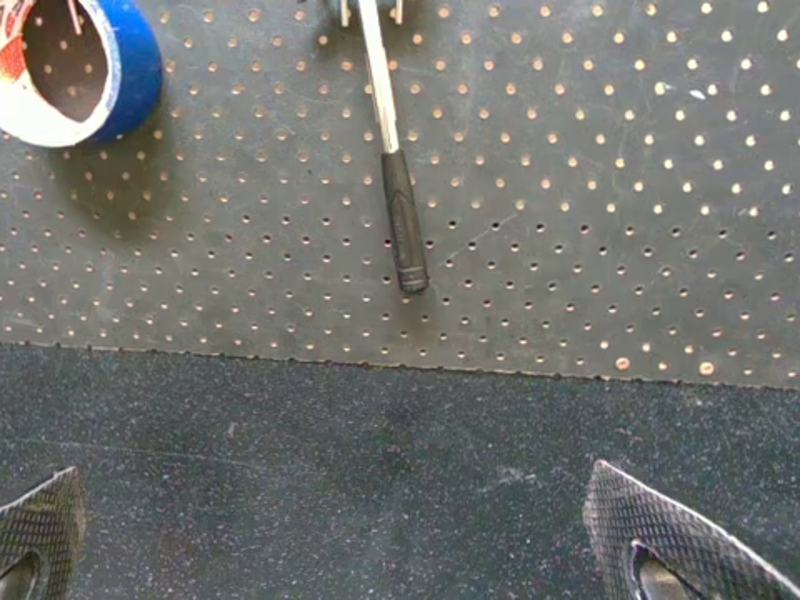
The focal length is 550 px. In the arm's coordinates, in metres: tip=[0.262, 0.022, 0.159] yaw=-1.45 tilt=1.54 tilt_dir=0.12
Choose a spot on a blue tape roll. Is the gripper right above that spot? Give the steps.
Blue tape roll: pixel (2, 52)
Spot straight below the gripper: below the picture
Error right in the picture ≈ -0.184 m
Error up in the picture ≈ 0.249 m
Picture right, in the arm's axes = (cos(yaw), sin(yaw)) = (cos(-1.45), sin(-1.45)) = (0.121, -0.993)
Picture up, in the arm's axes = (-sin(yaw), cos(yaw)) = (0.993, 0.121)
Move = error right × picture right + error up × picture up = -0.184 × (0.121, -0.993) + 0.249 × (0.993, 0.121) = (0.225, 0.213) m
New position = tip + move = (0.262, 0.022) + (0.225, 0.213) = (0.487, 0.235) m
Distance to move = √(0.225² + 0.213²) = 0.310 m
Lined up (within 0.02 m)? 0.310 ≥ 0.02, so no
